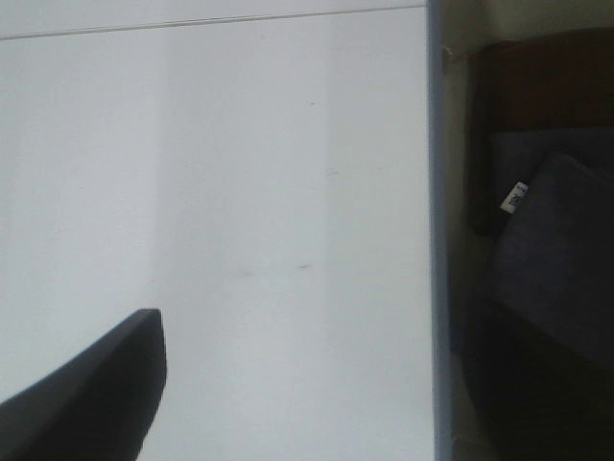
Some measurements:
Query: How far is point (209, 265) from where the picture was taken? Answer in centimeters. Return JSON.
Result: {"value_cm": 42.9}
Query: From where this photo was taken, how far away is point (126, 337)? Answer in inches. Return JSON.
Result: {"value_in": 3.9}
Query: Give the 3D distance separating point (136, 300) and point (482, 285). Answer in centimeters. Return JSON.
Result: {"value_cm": 29.4}
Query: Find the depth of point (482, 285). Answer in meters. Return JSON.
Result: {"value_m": 0.342}
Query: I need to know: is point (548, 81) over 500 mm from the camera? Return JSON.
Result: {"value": false}
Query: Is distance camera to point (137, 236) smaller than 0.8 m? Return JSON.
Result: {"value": true}
